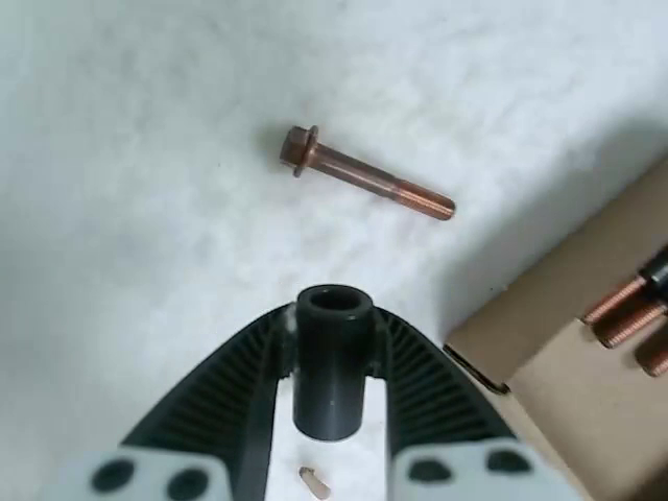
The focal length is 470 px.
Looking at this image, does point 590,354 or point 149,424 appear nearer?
point 149,424

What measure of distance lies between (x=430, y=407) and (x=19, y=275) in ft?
0.519

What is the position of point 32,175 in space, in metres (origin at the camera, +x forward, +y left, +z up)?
(0.168, 0.110, 0.027)

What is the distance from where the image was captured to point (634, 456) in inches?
9.15

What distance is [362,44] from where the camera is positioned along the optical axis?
18.0cm

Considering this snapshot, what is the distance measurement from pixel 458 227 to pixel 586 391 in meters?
0.102

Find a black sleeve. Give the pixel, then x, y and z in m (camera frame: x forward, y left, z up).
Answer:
[334, 366], at (0.123, 0.002, -0.030)

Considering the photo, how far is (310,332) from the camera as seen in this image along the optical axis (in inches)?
4.76

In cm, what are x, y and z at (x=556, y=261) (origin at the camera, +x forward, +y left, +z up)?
(20.3, -9.2, -0.5)

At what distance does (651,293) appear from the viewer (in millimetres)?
210

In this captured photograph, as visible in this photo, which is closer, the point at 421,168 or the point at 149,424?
the point at 149,424

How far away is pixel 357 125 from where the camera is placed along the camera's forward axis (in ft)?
0.607

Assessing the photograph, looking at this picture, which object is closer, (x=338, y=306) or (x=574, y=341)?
(x=338, y=306)

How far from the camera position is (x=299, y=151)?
171mm

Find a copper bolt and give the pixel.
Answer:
[366,182]

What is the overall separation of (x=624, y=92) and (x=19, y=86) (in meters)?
0.236

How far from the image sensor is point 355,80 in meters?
0.182

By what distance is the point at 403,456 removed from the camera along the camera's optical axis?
77 mm

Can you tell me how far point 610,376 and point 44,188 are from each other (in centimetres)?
25.2
